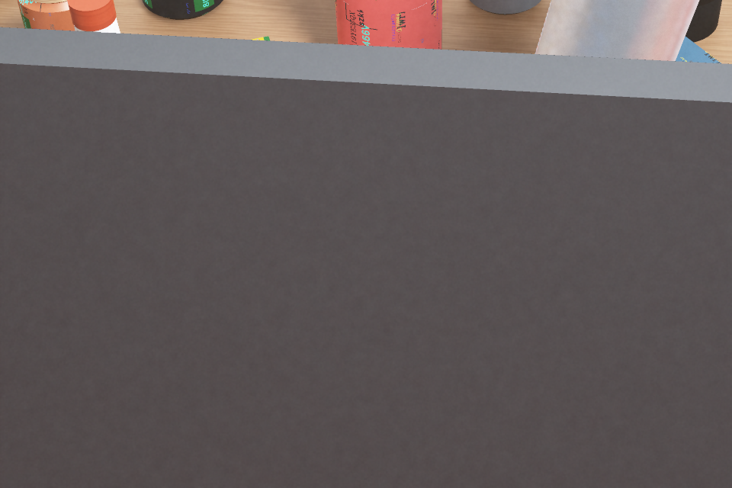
Q1. Find the depth of the spot at (383, 34).
A1. Approximately 113.4cm.

Q2. Find the depth of the spot at (261, 393).
A2. Approximately 62.2cm.

Q3. Find the depth of the spot at (693, 35).
A3. Approximately 124.4cm.

Q4. Find the depth of the spot at (110, 329).
A4. Approximately 60.2cm.

Q5. Find the depth of the spot at (178, 0).
A5. Approximately 127.8cm.

Q6. Find the depth of the spot at (564, 287).
A6. Approximately 54.7cm.

